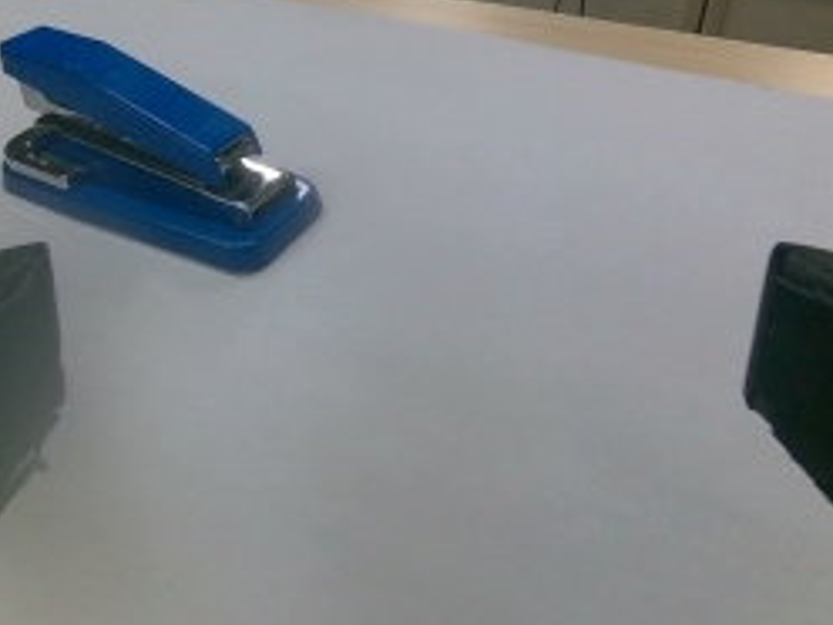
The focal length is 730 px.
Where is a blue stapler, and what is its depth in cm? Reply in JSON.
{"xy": [136, 156], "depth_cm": 26.9}
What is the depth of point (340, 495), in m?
0.177
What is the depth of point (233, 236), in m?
0.246
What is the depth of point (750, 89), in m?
0.329
